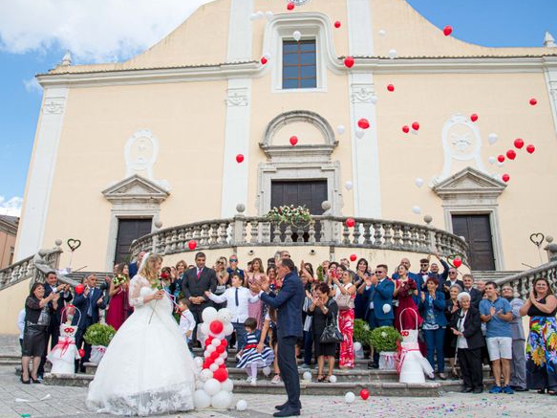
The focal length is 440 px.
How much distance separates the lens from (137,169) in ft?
54.7

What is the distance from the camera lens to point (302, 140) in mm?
16345

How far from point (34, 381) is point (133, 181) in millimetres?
10690

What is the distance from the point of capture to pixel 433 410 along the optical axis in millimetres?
4726

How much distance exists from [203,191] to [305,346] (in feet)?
33.2

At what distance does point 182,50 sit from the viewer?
60.3ft

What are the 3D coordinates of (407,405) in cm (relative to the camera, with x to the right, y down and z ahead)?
(148, 224, 509)

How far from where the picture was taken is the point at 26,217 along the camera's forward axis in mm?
16301

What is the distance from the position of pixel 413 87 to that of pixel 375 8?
395cm

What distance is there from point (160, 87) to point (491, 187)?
13.0 m

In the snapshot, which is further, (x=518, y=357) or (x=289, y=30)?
(x=289, y=30)

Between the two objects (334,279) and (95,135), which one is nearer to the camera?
(334,279)

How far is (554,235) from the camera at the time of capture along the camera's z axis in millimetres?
14757

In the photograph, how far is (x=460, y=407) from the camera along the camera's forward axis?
4.96 m

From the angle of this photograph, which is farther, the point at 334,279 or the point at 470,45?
the point at 470,45

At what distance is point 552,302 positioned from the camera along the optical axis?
19.5 ft

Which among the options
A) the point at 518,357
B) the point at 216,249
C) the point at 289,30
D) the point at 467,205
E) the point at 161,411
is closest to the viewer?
the point at 161,411

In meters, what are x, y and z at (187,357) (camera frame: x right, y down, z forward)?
(-0.96, 1.56, 4.68)

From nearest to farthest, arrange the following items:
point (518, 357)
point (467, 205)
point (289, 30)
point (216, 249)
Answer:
point (518, 357)
point (216, 249)
point (467, 205)
point (289, 30)

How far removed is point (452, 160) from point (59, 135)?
1495 centimetres

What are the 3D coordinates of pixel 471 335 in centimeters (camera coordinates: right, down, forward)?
(272, 178, 627)

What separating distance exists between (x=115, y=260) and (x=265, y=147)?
266 inches

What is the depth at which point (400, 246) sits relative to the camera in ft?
37.5
